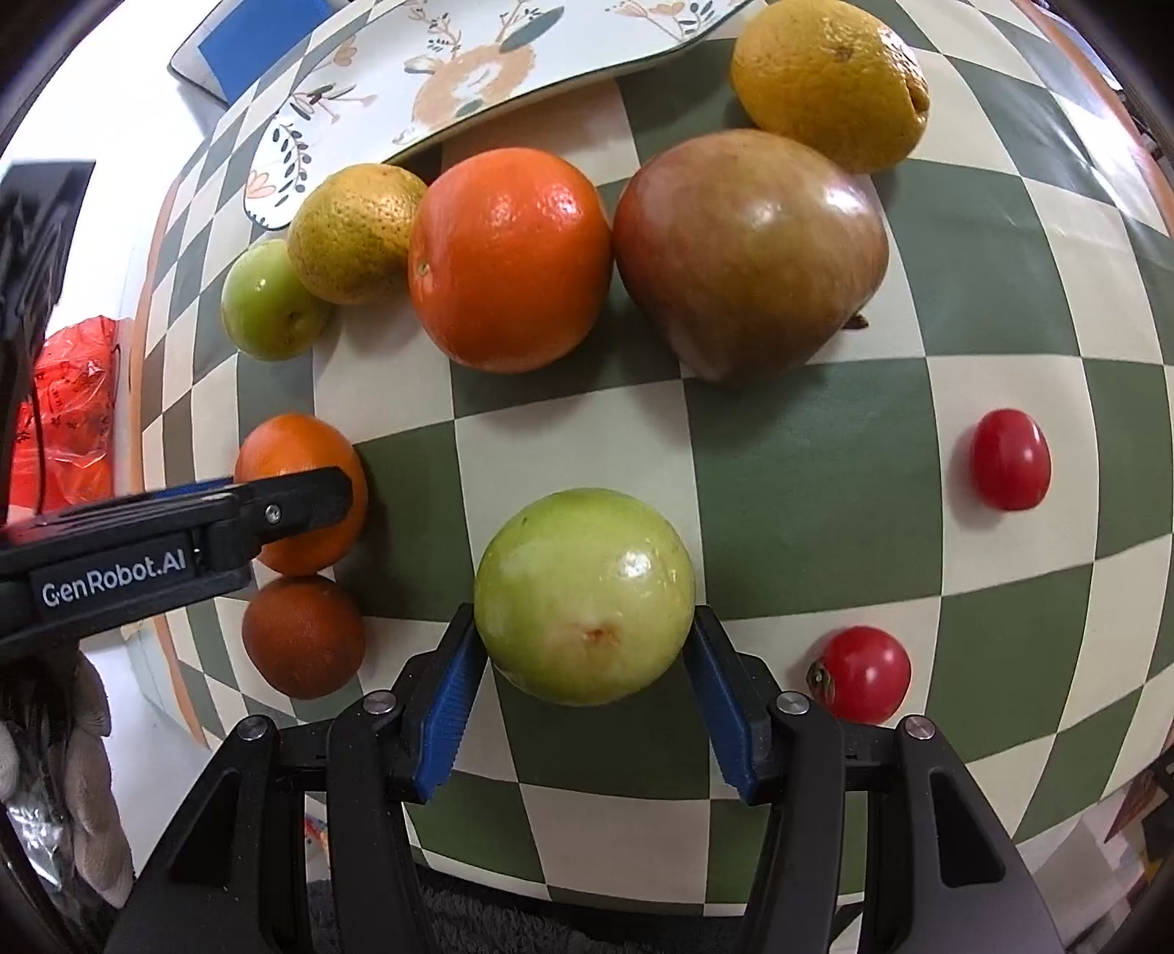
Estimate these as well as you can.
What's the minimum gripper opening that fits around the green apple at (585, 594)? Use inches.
1.7 in
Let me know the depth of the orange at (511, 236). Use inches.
Estimated at 2.9 in.
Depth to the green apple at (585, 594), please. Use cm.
Its depth is about 7.6 cm.
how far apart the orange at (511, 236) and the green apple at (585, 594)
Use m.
It comes to 0.066 m.
